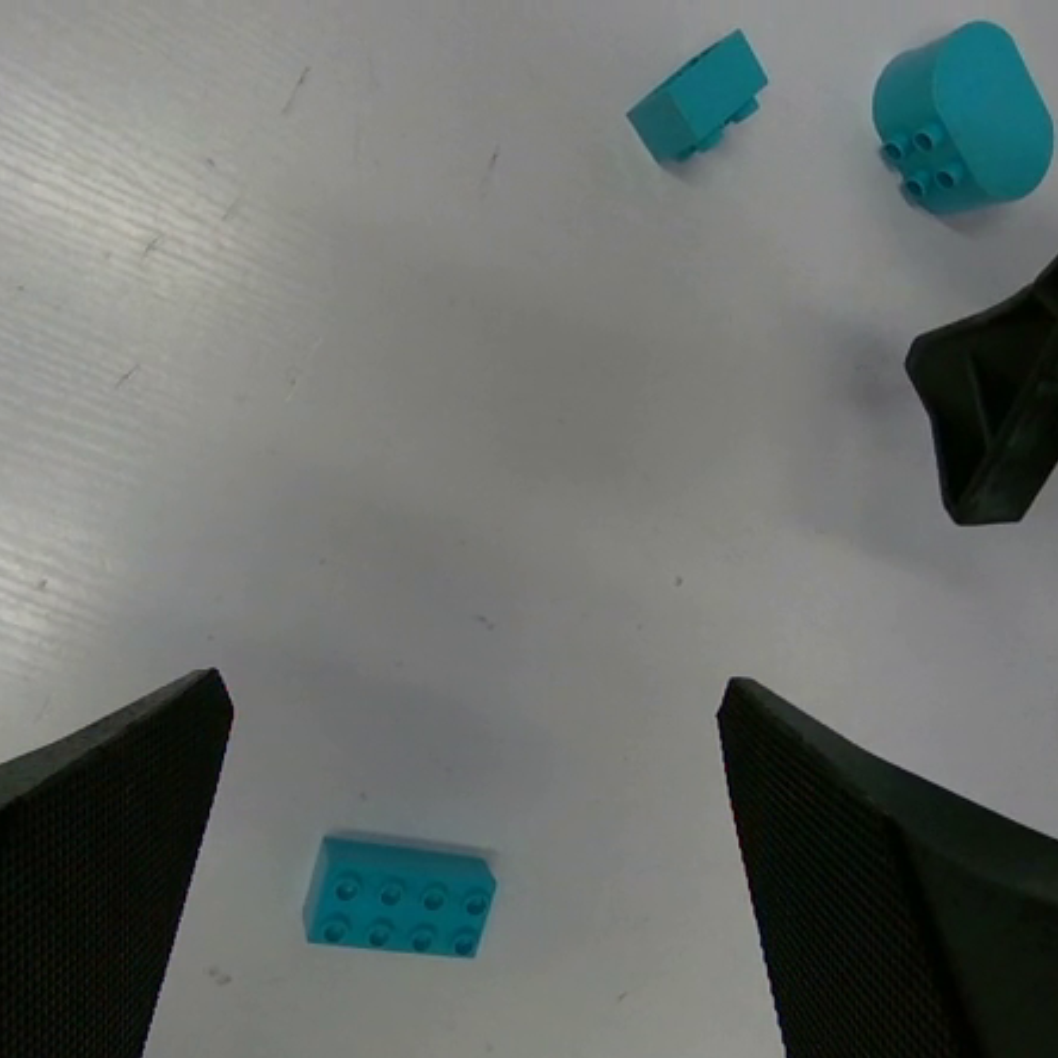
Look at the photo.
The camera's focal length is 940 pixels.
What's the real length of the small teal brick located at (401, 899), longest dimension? My estimate is 2.6 inches.
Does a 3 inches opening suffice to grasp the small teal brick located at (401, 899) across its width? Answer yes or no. Yes
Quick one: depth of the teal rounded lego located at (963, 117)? About 12.3 inches.
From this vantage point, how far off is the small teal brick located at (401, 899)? That's 12.7 inches.
